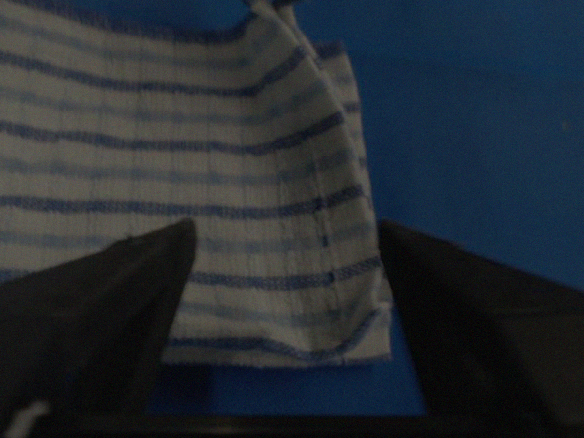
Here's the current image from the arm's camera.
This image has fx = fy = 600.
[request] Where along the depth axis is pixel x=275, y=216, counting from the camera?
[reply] 214 millimeters
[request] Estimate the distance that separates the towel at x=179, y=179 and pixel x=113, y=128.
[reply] 31 millimeters
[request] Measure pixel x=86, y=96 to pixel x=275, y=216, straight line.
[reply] 82 millimeters
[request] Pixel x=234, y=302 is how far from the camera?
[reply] 195 millimeters
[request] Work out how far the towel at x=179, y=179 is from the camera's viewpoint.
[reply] 211 millimeters
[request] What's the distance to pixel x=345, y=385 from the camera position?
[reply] 205 millimeters
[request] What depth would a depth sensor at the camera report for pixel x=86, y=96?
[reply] 217 millimeters
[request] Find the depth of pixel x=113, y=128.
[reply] 214 millimeters
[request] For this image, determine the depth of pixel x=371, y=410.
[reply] 204 millimeters
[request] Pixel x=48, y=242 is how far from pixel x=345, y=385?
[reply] 110 millimeters
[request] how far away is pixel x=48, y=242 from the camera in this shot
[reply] 192 millimeters
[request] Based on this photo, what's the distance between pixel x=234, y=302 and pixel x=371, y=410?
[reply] 60 millimeters
